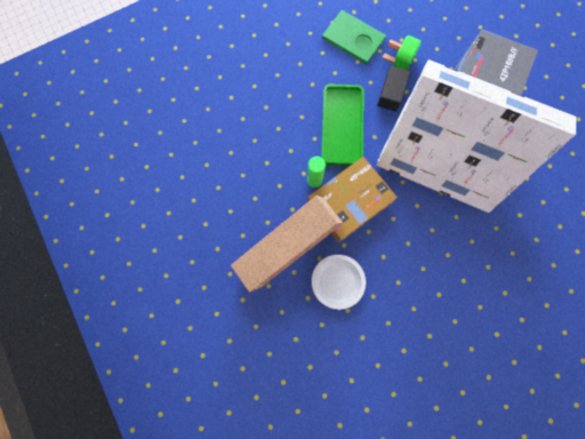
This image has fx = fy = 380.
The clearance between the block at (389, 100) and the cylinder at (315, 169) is 5.3 inches.
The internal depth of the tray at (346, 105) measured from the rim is 0.3 inches.
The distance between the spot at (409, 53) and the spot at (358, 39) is 3.4 inches.
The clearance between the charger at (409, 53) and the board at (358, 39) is 0.5 inches.
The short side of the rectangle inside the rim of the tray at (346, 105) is 2.0 inches.
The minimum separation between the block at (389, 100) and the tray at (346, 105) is 0.8 inches.
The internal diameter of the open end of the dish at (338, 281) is 2.4 inches.
